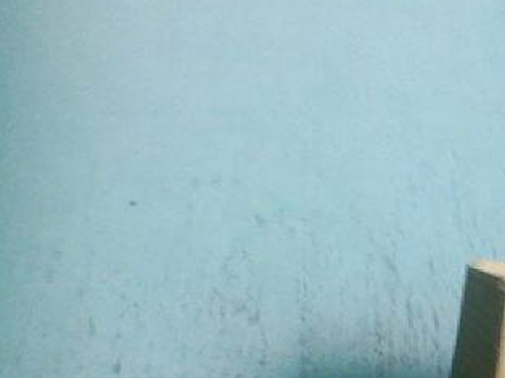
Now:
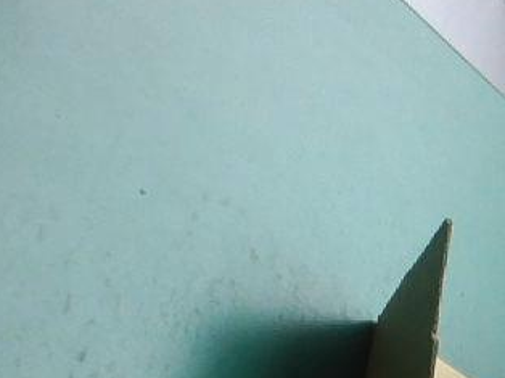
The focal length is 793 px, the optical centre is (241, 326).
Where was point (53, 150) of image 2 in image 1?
[42, 195]
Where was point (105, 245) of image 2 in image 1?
[112, 262]
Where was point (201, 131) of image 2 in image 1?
[178, 121]
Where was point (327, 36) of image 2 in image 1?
out of view
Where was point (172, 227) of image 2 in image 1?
[172, 222]
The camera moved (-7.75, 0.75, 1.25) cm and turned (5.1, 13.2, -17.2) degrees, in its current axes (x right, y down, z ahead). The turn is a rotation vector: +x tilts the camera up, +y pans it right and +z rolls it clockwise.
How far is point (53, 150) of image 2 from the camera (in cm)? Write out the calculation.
In image 1: (42, 195)
Lens distortion: small
Without the rotation = (42, 195) rotated by (-5.1, -13.2, 17.2) degrees = (-118, 173)
Parallax in x = -118 - 53 = -171 px
Pixels from centre = -118 - 241 = -359 px
Depth = (focal length × move right - pixels from centre × move ahead) / parallax = (793 × (-7.75) - (-359) × 1.25) / (-171) = (-6145.75 - (-448.75)) / (-171) = -5697 / (-171) = 33.3 cm
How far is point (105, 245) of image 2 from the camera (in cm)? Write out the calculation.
In image 1: (112, 262)
Lens distortion: small
Without the rotation = (112, 262) rotated by (-5.1, -13.2, 17.2) degrees = (-66, 264)
Parallax in x = -66 - 105 = -171 px
Pixels from centre = -66 - 241 = -307 px
Depth = (focal length × move right - pixels from centre × move ahead) / parallax = (793 × (-7.75) - (-307) × 1.25) / (-171) = (-6145.75 - (-383.75)) / (-171) = -5762 / (-171) = 33.7 cm
